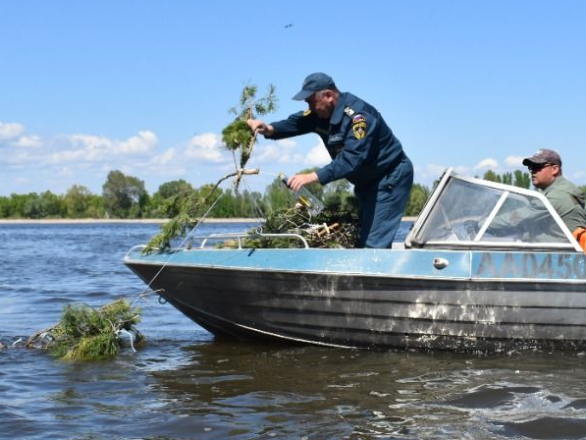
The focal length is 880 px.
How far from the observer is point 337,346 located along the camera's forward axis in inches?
351

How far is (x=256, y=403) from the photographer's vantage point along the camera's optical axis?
688 centimetres

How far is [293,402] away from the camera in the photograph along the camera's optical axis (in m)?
6.82

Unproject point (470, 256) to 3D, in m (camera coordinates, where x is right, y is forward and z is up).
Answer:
(1.69, 8.19, -0.35)

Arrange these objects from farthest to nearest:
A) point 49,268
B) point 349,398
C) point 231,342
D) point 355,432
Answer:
point 49,268 → point 231,342 → point 349,398 → point 355,432

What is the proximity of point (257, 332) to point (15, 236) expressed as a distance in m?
56.9

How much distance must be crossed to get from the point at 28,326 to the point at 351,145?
5832mm

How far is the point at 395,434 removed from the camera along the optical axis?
18.8 ft

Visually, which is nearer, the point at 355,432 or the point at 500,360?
the point at 355,432

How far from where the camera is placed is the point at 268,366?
27.5ft

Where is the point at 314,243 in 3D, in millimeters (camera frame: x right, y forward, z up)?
(239, 9411, -250)

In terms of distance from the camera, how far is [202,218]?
9.75 metres

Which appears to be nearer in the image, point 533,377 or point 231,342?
point 533,377

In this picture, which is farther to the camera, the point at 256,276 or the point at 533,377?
the point at 256,276

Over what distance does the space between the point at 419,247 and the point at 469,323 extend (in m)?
0.92

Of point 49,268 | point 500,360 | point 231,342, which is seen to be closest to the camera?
point 500,360

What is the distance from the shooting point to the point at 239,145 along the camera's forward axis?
9.41 metres

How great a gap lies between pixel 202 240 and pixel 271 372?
2080 mm

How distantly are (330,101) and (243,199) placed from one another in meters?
1.50

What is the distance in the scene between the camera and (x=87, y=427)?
6354 millimetres

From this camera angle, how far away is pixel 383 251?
27.5 feet

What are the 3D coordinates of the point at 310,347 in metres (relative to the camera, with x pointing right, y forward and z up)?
(0.19, 9.08, -1.32)

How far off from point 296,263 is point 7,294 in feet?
33.2
